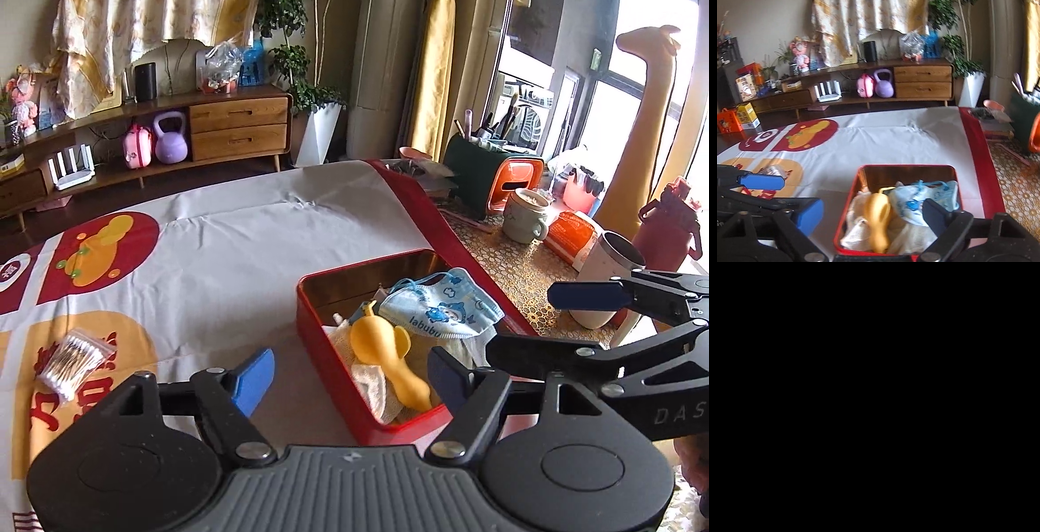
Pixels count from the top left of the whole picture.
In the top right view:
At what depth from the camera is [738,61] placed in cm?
205.2

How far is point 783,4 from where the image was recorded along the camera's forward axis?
5.667 ft

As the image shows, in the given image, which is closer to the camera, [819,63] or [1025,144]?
[1025,144]

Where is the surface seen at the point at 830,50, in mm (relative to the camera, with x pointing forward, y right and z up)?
(1850, -478, 835)

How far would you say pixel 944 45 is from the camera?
1641mm

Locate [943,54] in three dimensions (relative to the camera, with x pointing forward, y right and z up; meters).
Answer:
(1.749, 0.628, 0.760)

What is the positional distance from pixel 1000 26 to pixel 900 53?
39.46 inches

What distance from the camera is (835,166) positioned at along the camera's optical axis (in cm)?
48.0

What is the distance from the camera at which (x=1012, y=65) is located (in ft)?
4.31

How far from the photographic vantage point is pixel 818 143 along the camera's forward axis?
0.59 m

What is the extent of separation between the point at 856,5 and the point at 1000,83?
1.47 m

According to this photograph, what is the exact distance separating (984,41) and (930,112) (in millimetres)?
1409

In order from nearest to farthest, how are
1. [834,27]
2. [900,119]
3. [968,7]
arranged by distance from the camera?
[900,119], [968,7], [834,27]

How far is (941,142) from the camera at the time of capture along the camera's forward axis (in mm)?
514

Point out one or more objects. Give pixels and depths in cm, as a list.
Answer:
- yellow rubber toy (880, 221): 26.9 cm
- red tin box (848, 200): 29.7 cm

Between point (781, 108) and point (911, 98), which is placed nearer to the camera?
point (911, 98)

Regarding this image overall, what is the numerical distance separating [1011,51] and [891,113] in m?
1.34

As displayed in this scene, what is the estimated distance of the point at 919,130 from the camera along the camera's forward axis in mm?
584
